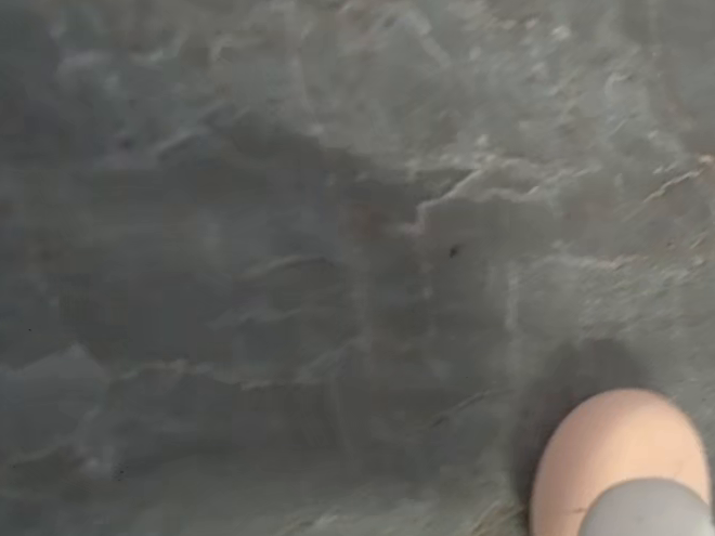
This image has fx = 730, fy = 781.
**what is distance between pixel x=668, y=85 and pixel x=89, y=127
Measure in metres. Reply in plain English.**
About 0.137 m.

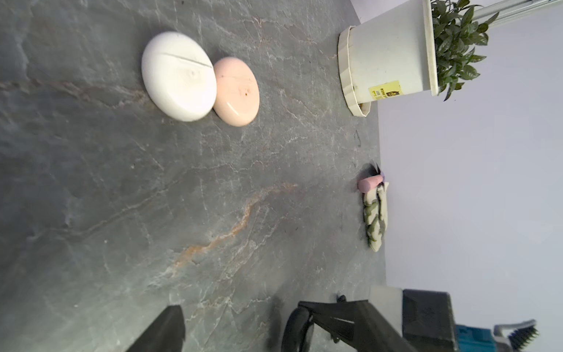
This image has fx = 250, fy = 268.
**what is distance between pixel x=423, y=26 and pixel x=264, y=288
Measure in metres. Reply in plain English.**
About 0.410 m.

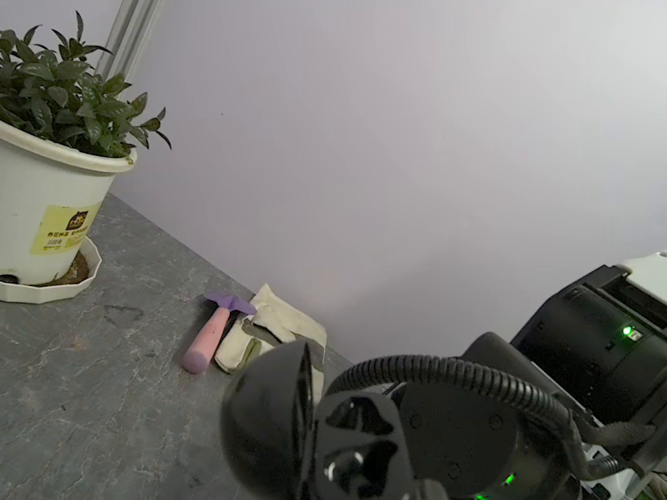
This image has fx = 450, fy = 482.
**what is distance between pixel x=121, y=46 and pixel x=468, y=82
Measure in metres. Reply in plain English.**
About 0.543 m.

